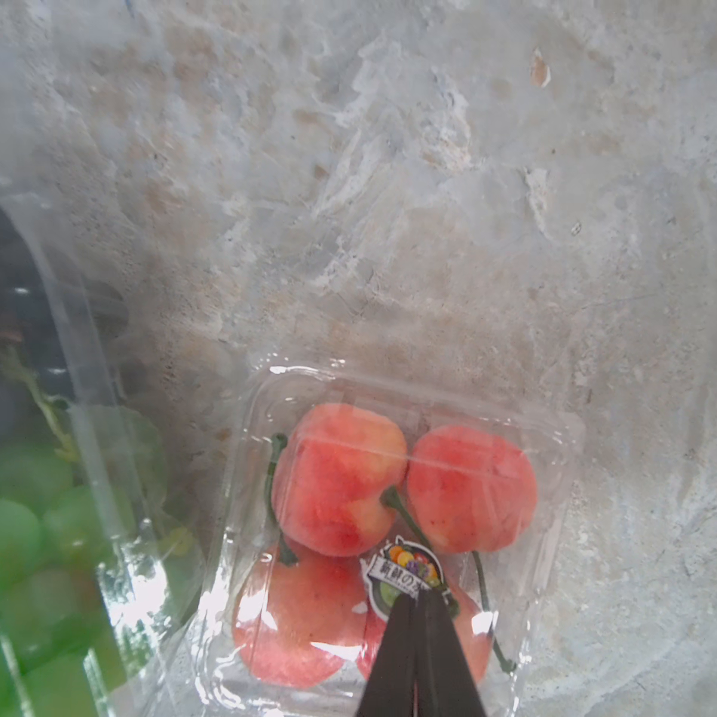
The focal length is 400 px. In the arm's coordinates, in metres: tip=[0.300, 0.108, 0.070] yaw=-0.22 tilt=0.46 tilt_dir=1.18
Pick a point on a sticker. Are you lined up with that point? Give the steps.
Sticker: pixel (405, 568)
Spot straight below the gripper: (412, 567)
Gap right in the image ≈ -0.001 m
Gap up in the image ≈ 0.001 m
Image right, in the arm's axes = (cos(yaw), sin(yaw)) = (cos(-0.22), sin(-0.22)) = (0.976, -0.218)
Image up, in the arm's axes = (-sin(yaw), cos(yaw)) = (0.218, 0.976)
Move = gap right × image right + gap up × image up = -0.001 × (0.976, -0.218) + 0.001 × (0.218, 0.976) = (-0.001, 0.001) m
Target = tip + move = (0.300, 0.108) + (-0.001, 0.001) = (0.299, 0.109) m
Distance to move = √((-0.001)² + 0.001²) = 0.001 m
Lined up (within 0.02 m)? 0.001 < 0.02, so yes
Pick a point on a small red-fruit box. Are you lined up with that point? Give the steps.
Small red-fruit box: pixel (344, 478)
Spot straight below the gripper: (412, 567)
Gap right in the image ≈ -0.020 m
Gap up in the image ≈ 0.024 m
Image right, in the arm's axes = (cos(yaw), sin(yaw)) = (cos(-0.22), sin(-0.22)) = (0.976, -0.218)
Image up, in the arm's axes = (-sin(yaw), cos(yaw)) = (0.218, 0.976)
Move = gap right × image right + gap up × image up = -0.020 × (0.976, -0.218) + 0.024 × (0.218, 0.976) = (-0.014, 0.028) m
Target = tip + move = (0.300, 0.108) + (-0.014, 0.028) = (0.286, 0.136) m
Distance to move = √((-0.014)² + 0.028²) = 0.031 m
Lined up (within 0.02 m)? 0.031 ≥ 0.02, so no
